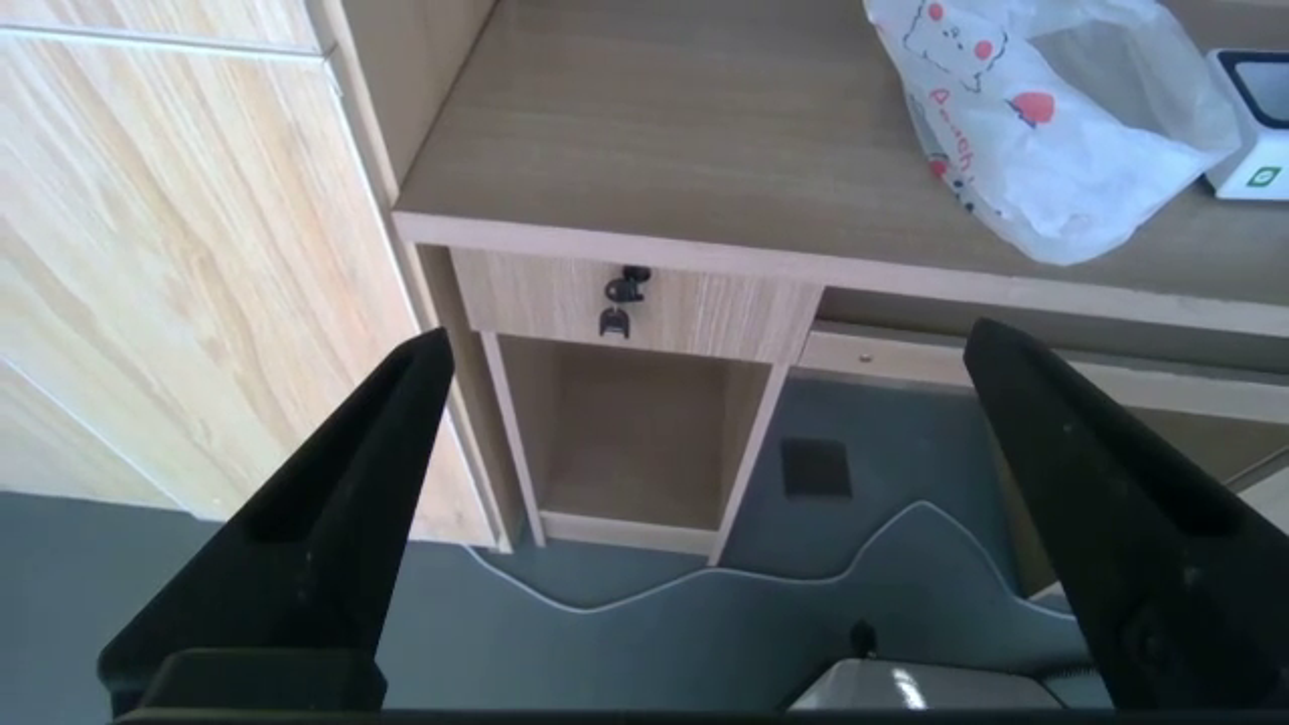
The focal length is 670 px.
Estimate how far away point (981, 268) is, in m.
0.449
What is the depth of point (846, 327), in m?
0.533
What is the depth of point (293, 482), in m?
0.089
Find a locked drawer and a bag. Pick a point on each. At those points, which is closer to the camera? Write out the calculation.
Locked drawer: pixel (718, 315), depth ≈ 52.4 cm
Bag: pixel (1072, 111), depth ≈ 40.3 cm
Compare the depths: 40.3 < 52.4
Answer: bag
